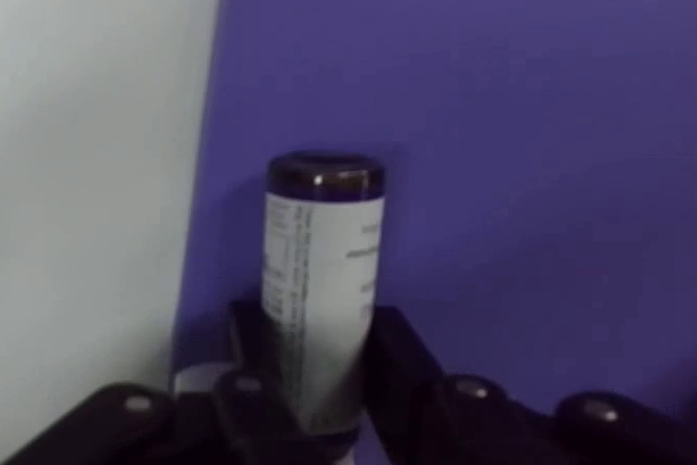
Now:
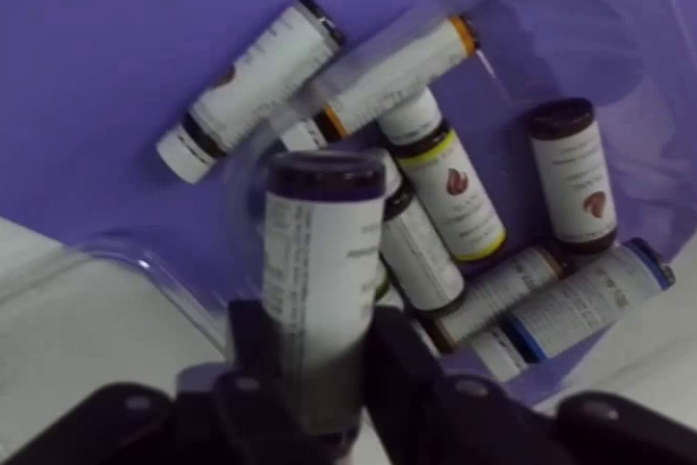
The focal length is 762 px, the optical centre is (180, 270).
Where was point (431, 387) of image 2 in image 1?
on the gripper
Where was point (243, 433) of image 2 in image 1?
on the gripper
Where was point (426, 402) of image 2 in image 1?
on the gripper
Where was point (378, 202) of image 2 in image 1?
moved
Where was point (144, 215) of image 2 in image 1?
out of view
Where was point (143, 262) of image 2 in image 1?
out of view
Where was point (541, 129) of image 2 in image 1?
out of view
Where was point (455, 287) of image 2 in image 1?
out of view
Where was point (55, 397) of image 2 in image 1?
out of view
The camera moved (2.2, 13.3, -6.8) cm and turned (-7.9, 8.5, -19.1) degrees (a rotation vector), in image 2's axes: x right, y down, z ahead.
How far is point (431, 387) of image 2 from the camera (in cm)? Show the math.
Same point in image 1: it moves with the camera, so can't triangulate
Estimated depth ≈ 13.1 cm
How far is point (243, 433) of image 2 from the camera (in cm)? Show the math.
Same point in image 1: it moves with the camera, so can't triangulate
Estimated depth ≈ 10.9 cm
